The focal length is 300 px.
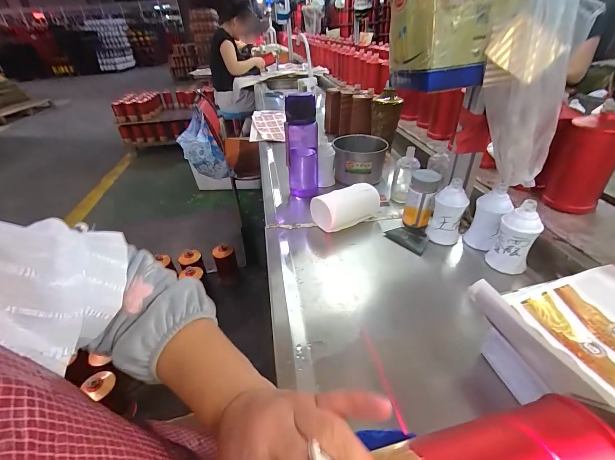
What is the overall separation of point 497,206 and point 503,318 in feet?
0.955

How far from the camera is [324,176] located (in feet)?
2.491

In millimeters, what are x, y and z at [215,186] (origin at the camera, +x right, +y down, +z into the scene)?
(-699, -333, 2270)

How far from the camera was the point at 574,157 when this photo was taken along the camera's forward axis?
21.70 inches

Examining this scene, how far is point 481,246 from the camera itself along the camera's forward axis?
55.0cm

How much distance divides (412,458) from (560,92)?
17.95 inches

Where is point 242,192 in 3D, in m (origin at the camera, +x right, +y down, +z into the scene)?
(-0.487, -0.284, 2.239)

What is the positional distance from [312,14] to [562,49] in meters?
1.688

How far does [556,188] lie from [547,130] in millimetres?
256

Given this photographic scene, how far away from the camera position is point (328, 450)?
16.4 cm

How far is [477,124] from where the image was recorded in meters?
0.504

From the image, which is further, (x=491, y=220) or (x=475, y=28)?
(x=491, y=220)

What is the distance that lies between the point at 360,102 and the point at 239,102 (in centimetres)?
159.3

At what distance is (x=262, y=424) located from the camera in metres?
0.187

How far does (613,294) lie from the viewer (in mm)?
369

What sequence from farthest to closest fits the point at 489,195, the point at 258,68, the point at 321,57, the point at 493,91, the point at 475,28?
the point at 321,57 > the point at 258,68 > the point at 489,195 > the point at 493,91 > the point at 475,28

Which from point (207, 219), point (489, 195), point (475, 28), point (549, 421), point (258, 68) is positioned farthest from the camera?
point (258, 68)

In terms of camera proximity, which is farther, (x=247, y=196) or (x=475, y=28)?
(x=247, y=196)

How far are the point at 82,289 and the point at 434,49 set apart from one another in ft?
1.598

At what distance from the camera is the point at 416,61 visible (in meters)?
0.431

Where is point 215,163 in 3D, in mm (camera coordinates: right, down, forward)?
(-421, -305, 1368)

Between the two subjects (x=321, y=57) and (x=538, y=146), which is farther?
(x=321, y=57)

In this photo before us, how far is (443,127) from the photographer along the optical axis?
43.82 inches
